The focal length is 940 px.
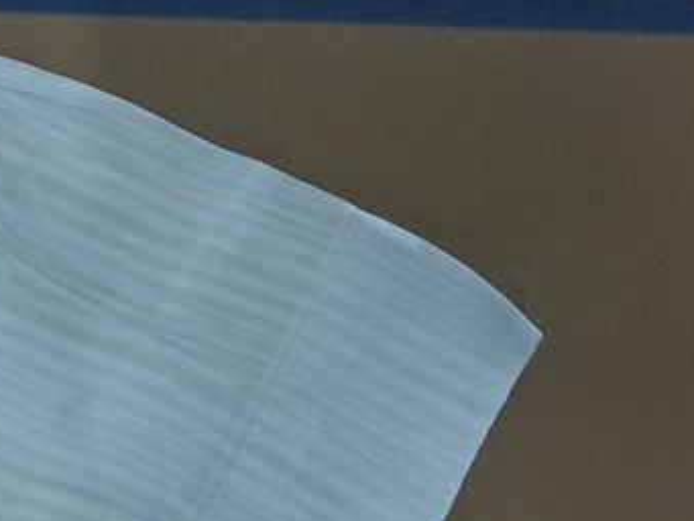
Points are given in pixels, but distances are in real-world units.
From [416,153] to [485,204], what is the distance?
2.0cm

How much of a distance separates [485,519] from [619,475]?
33 millimetres

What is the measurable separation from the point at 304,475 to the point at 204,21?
108 millimetres

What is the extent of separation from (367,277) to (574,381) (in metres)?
0.054

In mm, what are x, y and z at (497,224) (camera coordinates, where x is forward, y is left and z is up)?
(225, -35, 9)

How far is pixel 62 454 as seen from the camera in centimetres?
21.8

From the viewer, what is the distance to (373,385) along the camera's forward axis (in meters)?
0.222

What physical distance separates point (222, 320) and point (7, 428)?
0.057 meters

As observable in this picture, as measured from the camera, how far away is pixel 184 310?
0.716 feet

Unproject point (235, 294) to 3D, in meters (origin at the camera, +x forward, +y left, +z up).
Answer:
(0.219, 0.026, -0.008)

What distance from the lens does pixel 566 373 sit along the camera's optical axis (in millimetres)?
229

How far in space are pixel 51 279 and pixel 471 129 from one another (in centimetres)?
10.5

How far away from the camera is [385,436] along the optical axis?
0.224 meters

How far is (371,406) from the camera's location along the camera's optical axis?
0.730 ft

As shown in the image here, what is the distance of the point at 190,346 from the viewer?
21.9 centimetres

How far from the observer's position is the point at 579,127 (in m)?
0.226

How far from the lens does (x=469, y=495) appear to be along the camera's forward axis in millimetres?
229

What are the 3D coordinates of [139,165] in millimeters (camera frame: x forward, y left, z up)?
(217, 49, 22)
